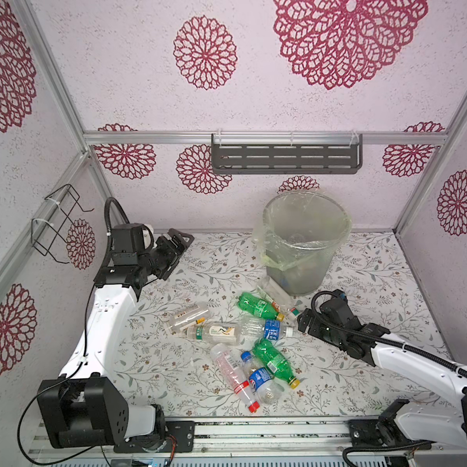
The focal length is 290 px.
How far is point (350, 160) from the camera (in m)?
0.957
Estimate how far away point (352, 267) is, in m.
1.117
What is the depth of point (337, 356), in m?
0.897
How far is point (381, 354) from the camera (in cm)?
57.7
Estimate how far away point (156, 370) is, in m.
0.868
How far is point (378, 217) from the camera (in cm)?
124.4
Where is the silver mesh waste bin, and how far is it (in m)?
(303, 234), 1.014 m
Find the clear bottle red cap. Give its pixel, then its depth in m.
(229, 362), 0.827 m
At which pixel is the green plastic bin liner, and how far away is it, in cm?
(294, 230), 99.1 cm
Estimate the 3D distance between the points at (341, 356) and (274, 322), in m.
0.231
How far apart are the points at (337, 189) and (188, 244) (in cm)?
68.8
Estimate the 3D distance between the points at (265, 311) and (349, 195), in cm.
59.3
